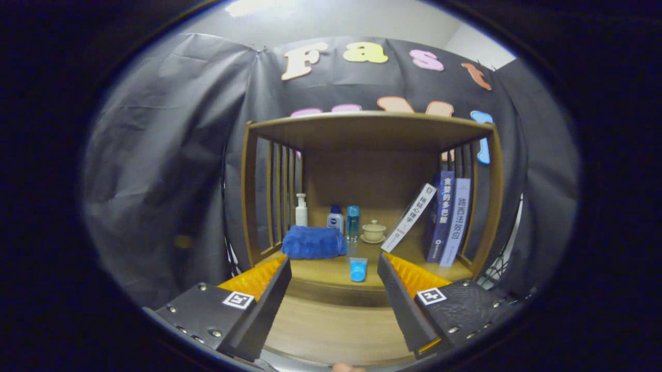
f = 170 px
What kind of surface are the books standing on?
They are standing on a light brown, wood-look shelf inside an open cabinet.
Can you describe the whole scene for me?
A two-jawed gripper with orange inner pads reaches toward an open cabinet holding a blue towel, some bottles, a small blue tube, a lidded cup and a few leaning books. Dark sheeting covers the walls behind it, with large colourful letters stuck on above the cabinet.
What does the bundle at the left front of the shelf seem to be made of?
It seems to be made of soft, fluffy cloth, like a towel.
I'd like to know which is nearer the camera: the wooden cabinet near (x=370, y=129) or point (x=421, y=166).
the wooden cabinet near (x=370, y=129)
